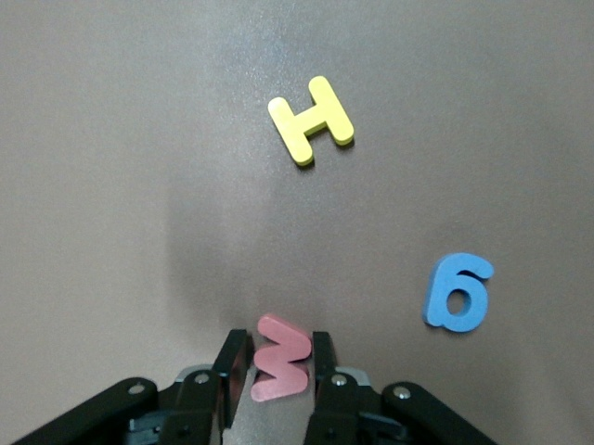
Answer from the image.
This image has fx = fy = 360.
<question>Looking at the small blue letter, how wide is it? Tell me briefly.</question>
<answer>Just about 1 in.</answer>
